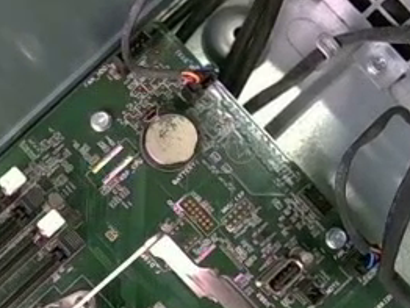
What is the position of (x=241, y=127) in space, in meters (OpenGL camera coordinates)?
(0.013, 0.010, -0.246)

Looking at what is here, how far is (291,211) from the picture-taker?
244 mm

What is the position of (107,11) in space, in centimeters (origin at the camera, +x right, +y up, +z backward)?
(-3.2, 4.6, -20.5)

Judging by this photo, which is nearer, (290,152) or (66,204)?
(66,204)

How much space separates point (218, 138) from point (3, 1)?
0.121 meters

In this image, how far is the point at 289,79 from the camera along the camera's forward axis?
0.882 ft

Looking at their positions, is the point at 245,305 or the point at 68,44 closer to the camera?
the point at 68,44

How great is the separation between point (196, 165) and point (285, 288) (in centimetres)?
5.8

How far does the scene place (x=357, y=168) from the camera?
10.47 inches

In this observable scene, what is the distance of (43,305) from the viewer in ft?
0.731

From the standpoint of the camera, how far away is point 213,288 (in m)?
0.235

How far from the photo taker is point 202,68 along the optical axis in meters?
0.233

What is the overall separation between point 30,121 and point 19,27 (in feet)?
0.262

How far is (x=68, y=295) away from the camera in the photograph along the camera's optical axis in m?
0.226

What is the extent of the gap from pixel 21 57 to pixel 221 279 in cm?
11.3

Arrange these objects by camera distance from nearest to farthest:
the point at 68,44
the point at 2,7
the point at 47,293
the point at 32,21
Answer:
the point at 2,7 < the point at 32,21 < the point at 68,44 < the point at 47,293

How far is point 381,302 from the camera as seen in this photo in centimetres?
24.5
